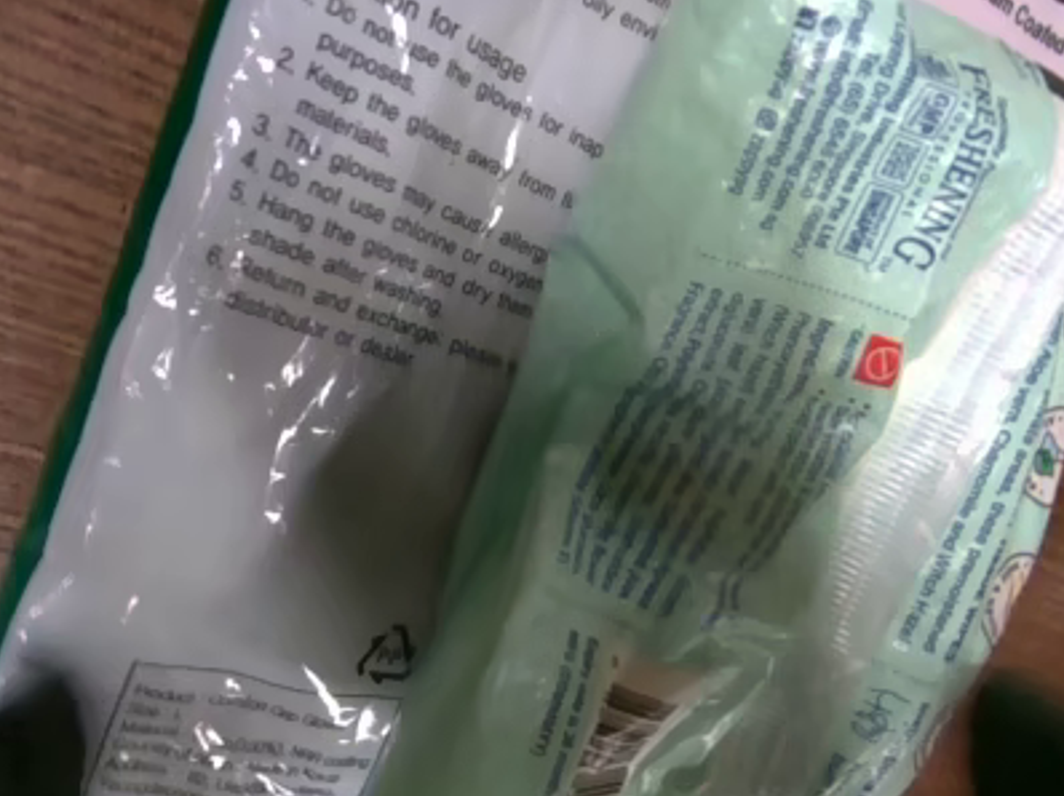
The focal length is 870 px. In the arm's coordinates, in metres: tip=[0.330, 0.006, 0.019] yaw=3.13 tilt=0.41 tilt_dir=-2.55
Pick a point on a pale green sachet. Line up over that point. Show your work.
Pale green sachet: at (747, 519)
Going straight down, the gripper lands at: (523, 720)
Offset right in the image ≈ 0.025 m
Offset up in the image ≈ 0.022 m
Image right, in the arm's axes = (cos(yaw), sin(yaw)) = (cos(3.13), sin(3.13)) = (-1.000, 0.012)
Image up, in the arm's axes = (-sin(yaw), cos(yaw)) = (-0.012, -1.000)
Move = offset right × image right + offset up × image up = 0.025 × (-1.000, 0.012) + 0.022 × (-0.012, -1.000) = (-0.025, -0.022) m
New position = tip + move = (0.330, 0.006) + (-0.025, -0.022) = (0.305, -0.016) m
Distance to move = √((-0.025)² + (-0.022)²) = 0.033 m
Lined up before the move (within 0.02 m)? 0.033 ≥ 0.02, so no
